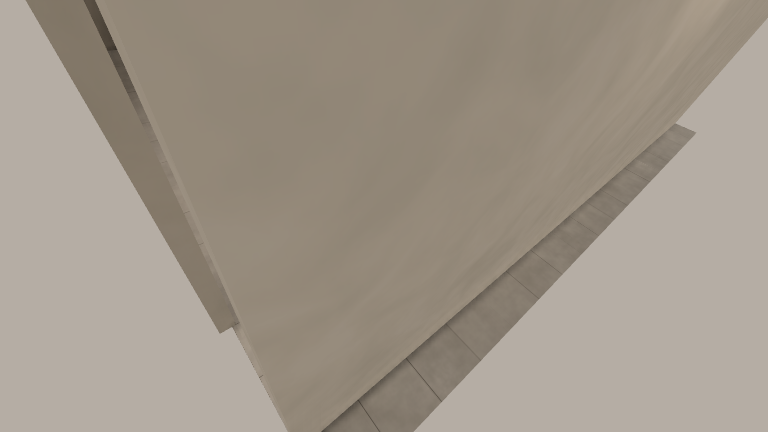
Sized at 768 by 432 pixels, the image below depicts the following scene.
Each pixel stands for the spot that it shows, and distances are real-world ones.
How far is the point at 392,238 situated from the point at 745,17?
9.732ft

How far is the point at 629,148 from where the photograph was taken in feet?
7.67

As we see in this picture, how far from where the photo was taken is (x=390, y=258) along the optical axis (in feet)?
2.12

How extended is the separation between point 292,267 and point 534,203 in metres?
1.12

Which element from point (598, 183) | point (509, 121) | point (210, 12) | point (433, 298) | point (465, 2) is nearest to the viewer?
point (210, 12)

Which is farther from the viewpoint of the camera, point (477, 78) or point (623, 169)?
point (623, 169)

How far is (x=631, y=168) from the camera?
3.15 m

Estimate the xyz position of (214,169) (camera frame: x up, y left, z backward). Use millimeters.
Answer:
(40, 144, -268)

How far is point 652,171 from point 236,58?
4.06 meters

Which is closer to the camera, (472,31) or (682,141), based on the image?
(472,31)

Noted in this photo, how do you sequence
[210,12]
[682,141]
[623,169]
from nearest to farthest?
[210,12]
[623,169]
[682,141]

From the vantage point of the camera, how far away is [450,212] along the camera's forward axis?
707mm

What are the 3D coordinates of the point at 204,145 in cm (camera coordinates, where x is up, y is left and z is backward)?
(5.6, 14.2, -25.0)

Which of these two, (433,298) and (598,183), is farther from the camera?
(598,183)

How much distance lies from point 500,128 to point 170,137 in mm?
540

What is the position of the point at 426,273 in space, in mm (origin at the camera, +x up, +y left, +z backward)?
(-161, -119, -886)

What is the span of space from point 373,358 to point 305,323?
2.078ft

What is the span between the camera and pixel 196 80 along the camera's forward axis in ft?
0.71

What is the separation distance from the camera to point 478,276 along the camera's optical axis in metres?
1.49

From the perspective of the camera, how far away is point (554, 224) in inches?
87.57

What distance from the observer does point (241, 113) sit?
253mm

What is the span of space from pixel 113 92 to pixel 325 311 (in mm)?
686

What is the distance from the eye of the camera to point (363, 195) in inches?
17.30
